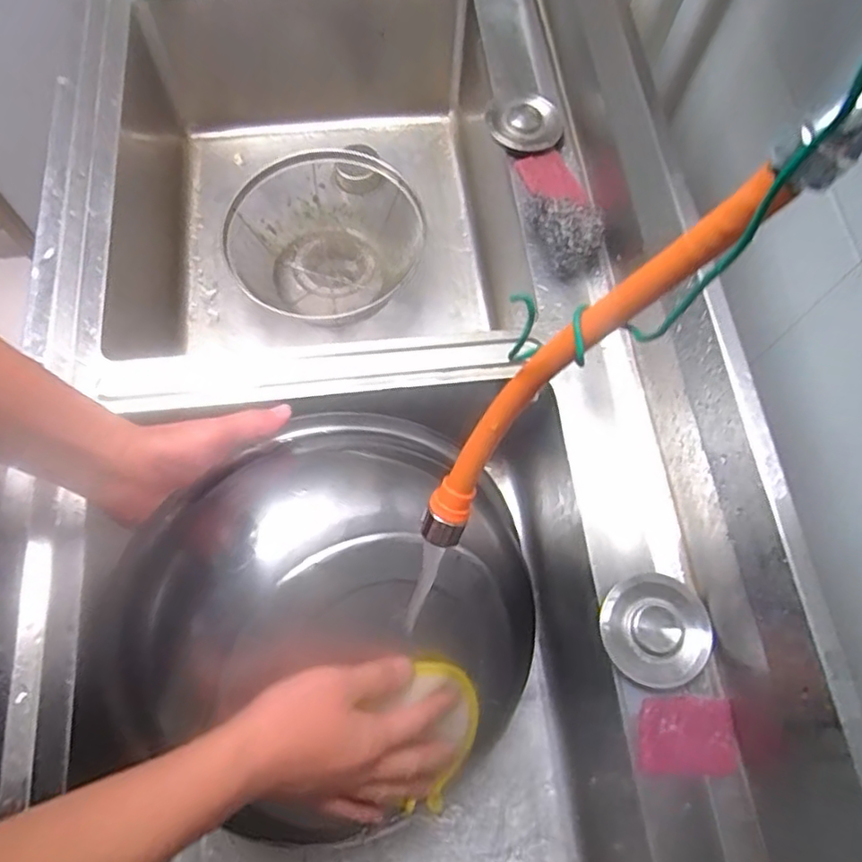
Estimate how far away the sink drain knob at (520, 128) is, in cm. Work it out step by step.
Edges: (486, 123), (563, 123)
Physical span: about 8.4 cm
Apparent span = 563 - 486 = 77 px
Focal length: about 640 px
Depth = focal length * physical span / apparent span = 640 * 8.4 / 77 = 69.8 cm
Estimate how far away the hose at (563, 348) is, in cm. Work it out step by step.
Edges: (767, 163), (423, 529)
Physical span: about 21.9 cm
Apparent span = sqrt((767 - 423)^2 + (529 - 163)^2) = 502 px
Depth = focal length * physical span / apparent span = 640 * 21.9 / 502 = 27.9 cm
